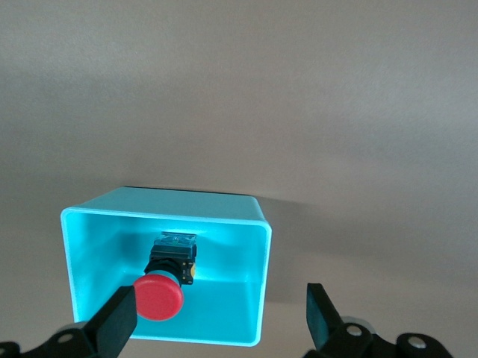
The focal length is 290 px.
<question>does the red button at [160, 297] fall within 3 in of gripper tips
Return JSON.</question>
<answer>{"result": true}</answer>
